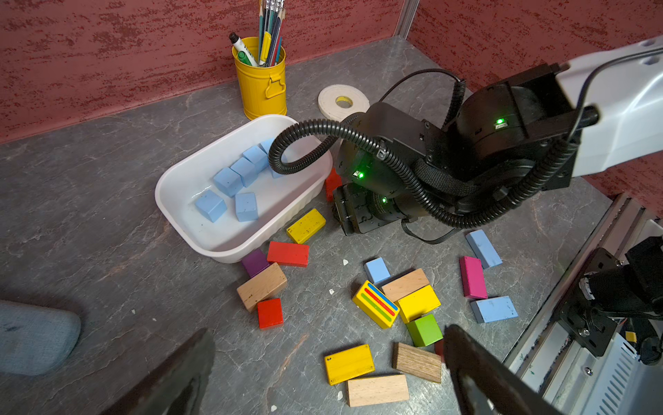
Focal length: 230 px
The small red cube near (270, 312) appears at a camera distance of 29 centimeters.
The depth of the spot at (136, 42) is 41 centimeters.
The plain wooden block near (262, 286) is at a depth of 31 centimeters.
Seen from the camera, the white tub near (187, 187) lies at a depth of 37 centimeters.
The spot at (190, 282) lies at roughly 33 centimeters from the camera.
In this image, the depth of the spot at (517, 121) is roughly 17 centimeters.
The distance between the lens and the spot at (565, 45) is 51 centimeters.
The distance between the lens and the spot at (546, 290) is 39 centimeters.
